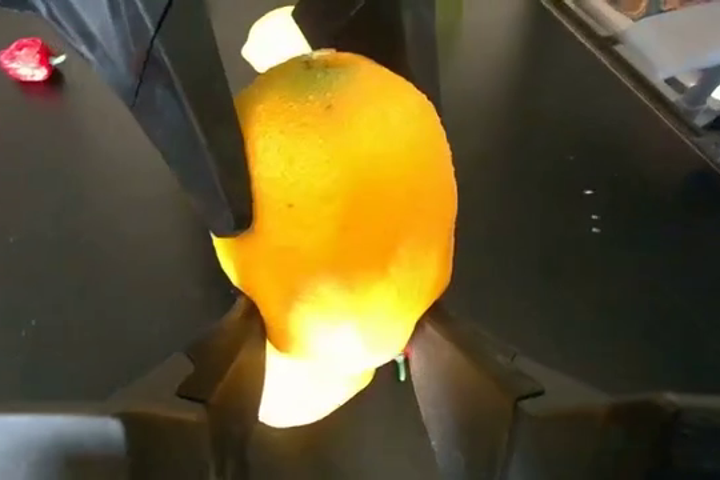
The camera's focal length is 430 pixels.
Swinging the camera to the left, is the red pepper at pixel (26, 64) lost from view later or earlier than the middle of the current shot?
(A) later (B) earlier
(A)
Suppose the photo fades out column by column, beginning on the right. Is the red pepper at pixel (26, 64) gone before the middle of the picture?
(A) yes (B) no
(B)
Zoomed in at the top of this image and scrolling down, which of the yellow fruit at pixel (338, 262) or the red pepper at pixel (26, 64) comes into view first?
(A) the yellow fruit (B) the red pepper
(B)
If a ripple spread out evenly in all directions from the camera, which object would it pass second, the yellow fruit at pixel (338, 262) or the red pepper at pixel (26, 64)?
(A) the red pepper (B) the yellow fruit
(A)
